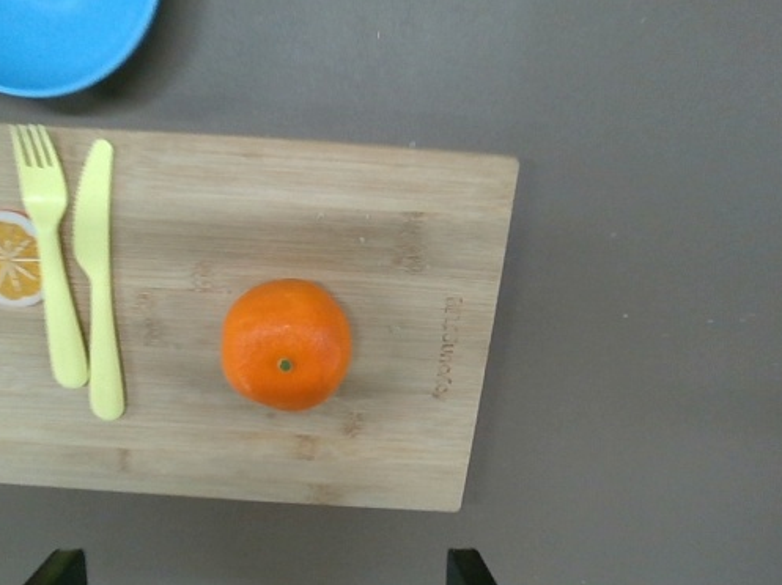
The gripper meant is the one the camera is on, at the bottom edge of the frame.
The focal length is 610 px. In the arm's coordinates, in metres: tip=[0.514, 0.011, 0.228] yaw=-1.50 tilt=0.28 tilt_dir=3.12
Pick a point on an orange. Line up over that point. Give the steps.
Orange: at (287, 334)
Where the gripper would land: (294, 336)
Gap right in the image ≈ -0.004 m
Gap up in the image ≈ 0.000 m
Image right, in the arm's axes = (cos(yaw), sin(yaw)) = (cos(-1.50), sin(-1.50)) = (0.071, -0.997)
Image up, in the arm's axes = (-sin(yaw), cos(yaw)) = (0.997, 0.071)
Move = gap right × image right + gap up × image up = -0.004 × (0.071, -0.997) + 0.000 × (0.997, 0.071) = (0.000, 0.004) m
New position = tip + move = (0.514, 0.011) + (0.000, 0.004) = (0.514, 0.015) m
Length of the move = √(0.000² + 0.004²) = 0.004 m
Lined up to begin with (within 0.02 m)? 0.004 < 0.02, so yes
